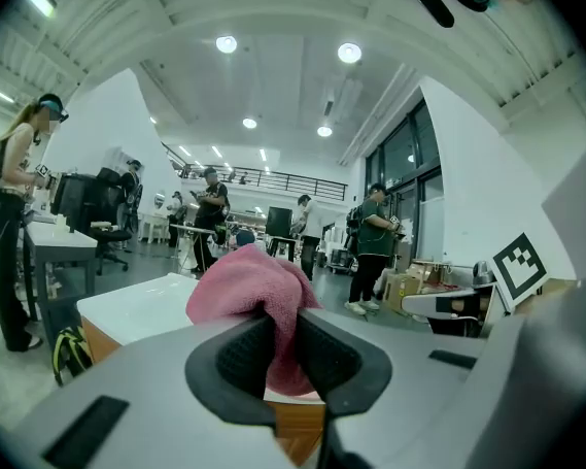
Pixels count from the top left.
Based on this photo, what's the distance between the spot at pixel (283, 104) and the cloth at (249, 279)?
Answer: Estimated: 5.57 metres.
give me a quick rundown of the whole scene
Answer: A wrist or hand-held camera looks past a black two-jaw gripper with a pink cloth in it, over a white tabletop. Behind it is a big white hall with high ceilings, round lights and a railed upper level, where several people are standing around at work. There's a black and white square marker on the right and tall dark-framed windows behind it.
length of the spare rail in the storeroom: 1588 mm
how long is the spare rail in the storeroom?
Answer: 1588 mm
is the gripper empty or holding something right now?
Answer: It's holding something, a bunched-up pink cloth pinched between the jaws.
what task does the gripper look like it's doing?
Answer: It looks like it's picking up or moving a pink cloth over a white-topped table.
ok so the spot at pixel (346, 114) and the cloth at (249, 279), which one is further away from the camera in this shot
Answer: The spot at pixel (346, 114) sits farther back.
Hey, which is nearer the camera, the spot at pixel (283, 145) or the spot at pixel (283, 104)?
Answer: The spot at pixel (283, 104).
